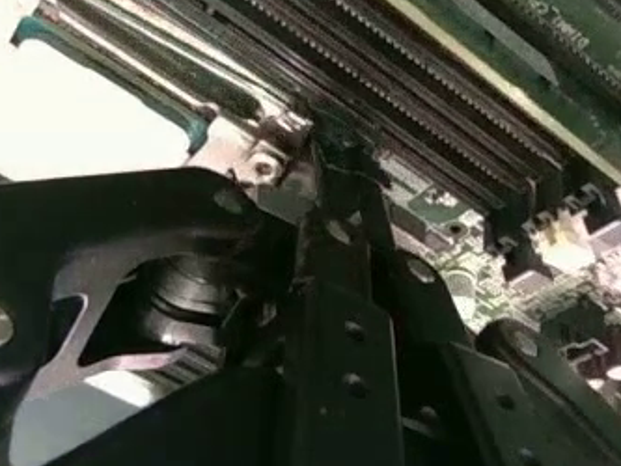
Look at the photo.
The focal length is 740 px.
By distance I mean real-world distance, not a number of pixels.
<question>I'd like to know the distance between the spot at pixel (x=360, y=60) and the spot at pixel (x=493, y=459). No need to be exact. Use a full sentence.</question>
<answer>Measured point to point, the spot at pixel (x=360, y=60) and the spot at pixel (x=493, y=459) are 0.08 meters apart.</answer>
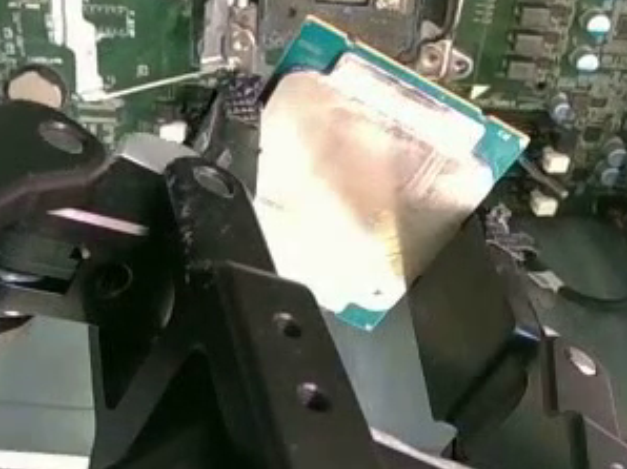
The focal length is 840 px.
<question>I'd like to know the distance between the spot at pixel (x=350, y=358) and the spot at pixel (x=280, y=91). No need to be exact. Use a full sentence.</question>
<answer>Measured point to point, the spot at pixel (x=350, y=358) and the spot at pixel (x=280, y=91) are 0.15 meters apart.</answer>
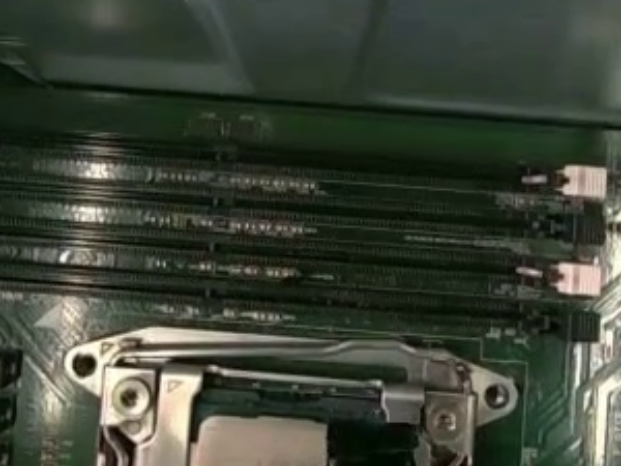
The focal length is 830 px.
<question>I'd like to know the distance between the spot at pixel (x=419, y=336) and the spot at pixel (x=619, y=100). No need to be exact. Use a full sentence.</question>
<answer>Measured point to point, the spot at pixel (x=419, y=336) and the spot at pixel (x=619, y=100) are 0.07 meters apart.</answer>
